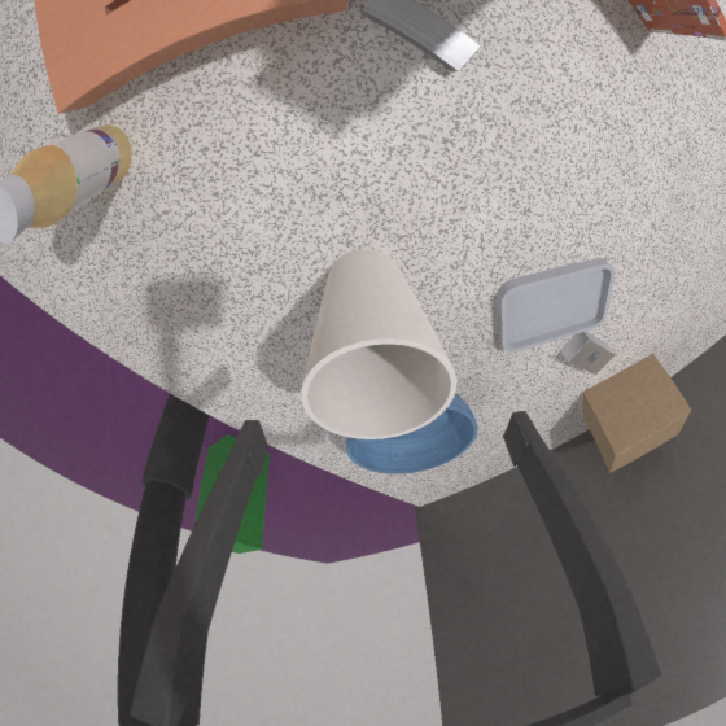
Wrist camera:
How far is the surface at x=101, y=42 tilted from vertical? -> 90 degrees
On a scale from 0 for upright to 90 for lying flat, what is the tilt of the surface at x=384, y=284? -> 6 degrees
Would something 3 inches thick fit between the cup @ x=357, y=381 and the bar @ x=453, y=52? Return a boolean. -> True
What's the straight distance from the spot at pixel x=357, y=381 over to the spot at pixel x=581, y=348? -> 9 inches
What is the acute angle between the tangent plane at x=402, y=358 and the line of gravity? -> 6 degrees
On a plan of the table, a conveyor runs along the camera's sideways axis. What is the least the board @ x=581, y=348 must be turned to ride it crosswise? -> 63 degrees
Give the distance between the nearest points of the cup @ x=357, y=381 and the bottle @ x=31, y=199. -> 6 inches
